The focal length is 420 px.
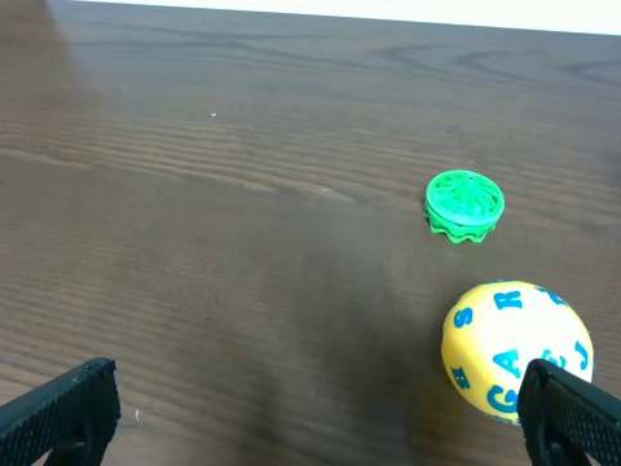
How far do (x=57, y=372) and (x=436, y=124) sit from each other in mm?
344

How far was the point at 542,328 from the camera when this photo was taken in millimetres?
173

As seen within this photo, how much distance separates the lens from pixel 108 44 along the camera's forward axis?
511 millimetres

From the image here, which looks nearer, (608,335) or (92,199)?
(608,335)

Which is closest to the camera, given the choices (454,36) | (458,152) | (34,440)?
(34,440)

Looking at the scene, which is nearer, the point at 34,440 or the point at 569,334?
the point at 34,440

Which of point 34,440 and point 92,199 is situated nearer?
point 34,440

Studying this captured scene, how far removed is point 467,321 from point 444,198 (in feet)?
0.381

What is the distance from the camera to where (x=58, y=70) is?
469 mm

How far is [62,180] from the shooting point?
33.9cm

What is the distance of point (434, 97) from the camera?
1.359 feet

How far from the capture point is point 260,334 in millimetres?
244

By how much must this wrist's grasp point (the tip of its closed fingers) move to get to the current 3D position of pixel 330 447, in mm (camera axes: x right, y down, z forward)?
(10, 70, 108)

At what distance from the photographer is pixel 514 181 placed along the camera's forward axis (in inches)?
12.92

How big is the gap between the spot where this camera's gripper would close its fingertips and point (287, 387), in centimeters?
13.7

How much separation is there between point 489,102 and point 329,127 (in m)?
0.162

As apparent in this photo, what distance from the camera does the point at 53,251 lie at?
0.290 metres

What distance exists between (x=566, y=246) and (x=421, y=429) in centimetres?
16.7

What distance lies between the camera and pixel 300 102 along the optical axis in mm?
412

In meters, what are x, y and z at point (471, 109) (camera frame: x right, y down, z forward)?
(0.154, -0.118, 0.399)

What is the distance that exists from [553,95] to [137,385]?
1.451 feet

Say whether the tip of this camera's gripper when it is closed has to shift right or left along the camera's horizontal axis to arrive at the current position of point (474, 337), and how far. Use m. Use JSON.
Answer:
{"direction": "right", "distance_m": 0.072}

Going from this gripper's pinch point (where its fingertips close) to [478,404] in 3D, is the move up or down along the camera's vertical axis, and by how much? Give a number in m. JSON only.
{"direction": "down", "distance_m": 0.043}

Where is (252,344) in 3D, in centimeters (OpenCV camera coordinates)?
(-3.3, 6.4, 24.0)

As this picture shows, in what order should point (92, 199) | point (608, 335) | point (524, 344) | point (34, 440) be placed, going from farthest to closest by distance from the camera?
point (92, 199), point (608, 335), point (524, 344), point (34, 440)

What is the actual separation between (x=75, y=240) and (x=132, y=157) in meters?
0.095

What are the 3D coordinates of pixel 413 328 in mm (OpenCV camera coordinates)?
(60, 56, 245)
